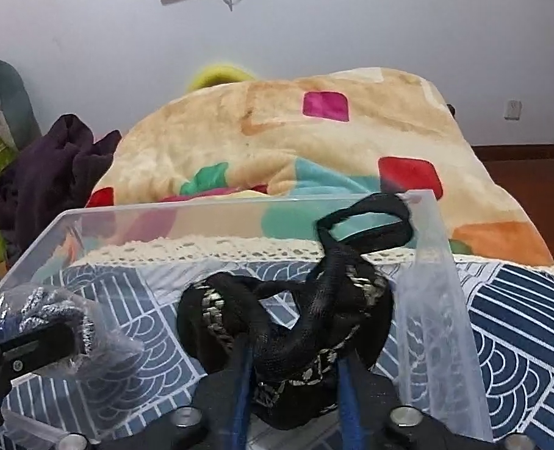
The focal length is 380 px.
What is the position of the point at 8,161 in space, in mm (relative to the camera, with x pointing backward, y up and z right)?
(-1316, 300, -1157)

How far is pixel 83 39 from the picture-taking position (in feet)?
4.139

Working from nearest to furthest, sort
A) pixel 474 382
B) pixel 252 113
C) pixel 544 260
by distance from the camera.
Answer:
pixel 474 382, pixel 544 260, pixel 252 113

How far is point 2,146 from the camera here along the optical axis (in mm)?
1272

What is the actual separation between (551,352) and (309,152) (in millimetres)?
425

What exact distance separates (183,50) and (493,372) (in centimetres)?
145.9

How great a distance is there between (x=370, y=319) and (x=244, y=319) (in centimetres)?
4.2

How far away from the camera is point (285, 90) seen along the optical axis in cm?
70.1

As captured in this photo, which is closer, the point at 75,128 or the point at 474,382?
the point at 474,382

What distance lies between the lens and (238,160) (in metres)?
0.554

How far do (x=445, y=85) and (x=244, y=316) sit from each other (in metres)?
1.541

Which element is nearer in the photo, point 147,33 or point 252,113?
point 252,113

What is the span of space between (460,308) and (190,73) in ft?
4.776

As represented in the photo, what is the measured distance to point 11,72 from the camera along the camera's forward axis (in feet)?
4.063

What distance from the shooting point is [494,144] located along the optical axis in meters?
1.494

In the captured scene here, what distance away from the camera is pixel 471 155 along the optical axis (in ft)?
1.839

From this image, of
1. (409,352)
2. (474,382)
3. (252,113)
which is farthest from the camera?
(252,113)

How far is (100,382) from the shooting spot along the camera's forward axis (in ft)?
0.657

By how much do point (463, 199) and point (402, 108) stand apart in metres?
0.292

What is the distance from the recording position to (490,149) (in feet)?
4.909

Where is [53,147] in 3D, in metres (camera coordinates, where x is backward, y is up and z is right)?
(-0.672, 0.169, -0.460)

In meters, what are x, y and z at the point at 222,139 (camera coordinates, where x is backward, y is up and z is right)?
(-0.636, 0.148, -0.094)

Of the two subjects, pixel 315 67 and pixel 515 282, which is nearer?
pixel 515 282
